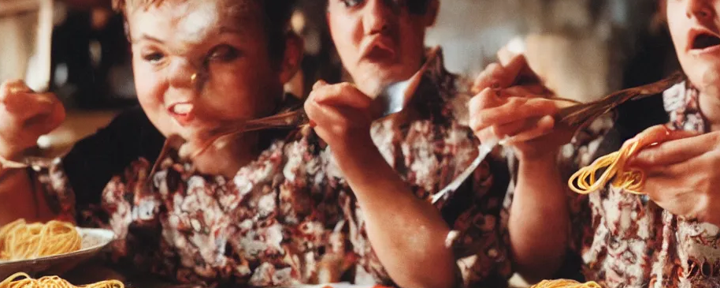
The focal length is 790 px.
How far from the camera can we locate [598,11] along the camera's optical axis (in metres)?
2.16

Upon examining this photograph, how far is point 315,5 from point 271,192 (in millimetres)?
586

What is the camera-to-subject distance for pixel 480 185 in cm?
227

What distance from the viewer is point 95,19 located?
2569mm

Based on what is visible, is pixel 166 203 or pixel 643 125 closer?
pixel 643 125

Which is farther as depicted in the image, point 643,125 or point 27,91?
point 27,91

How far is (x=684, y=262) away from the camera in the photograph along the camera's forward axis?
2085 millimetres

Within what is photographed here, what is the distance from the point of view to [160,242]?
2.56m

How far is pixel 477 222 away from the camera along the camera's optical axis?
7.49 feet

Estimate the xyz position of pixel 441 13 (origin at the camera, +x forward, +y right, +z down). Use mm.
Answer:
(2281, 236, -378)

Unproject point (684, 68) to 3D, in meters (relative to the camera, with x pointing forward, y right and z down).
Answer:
(2.11, 0.88, -0.20)

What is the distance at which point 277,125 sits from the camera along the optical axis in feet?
8.03

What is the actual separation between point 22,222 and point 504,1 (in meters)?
1.70

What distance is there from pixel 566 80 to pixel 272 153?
0.92m

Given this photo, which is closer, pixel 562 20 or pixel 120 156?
pixel 562 20

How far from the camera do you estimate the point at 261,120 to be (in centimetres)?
246

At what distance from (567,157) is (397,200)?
1.64ft

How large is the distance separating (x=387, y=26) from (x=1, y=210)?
4.69ft

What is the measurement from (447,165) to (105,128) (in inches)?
44.2

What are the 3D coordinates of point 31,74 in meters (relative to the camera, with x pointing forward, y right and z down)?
(2.64, -1.08, -0.23)

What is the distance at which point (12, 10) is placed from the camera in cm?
266
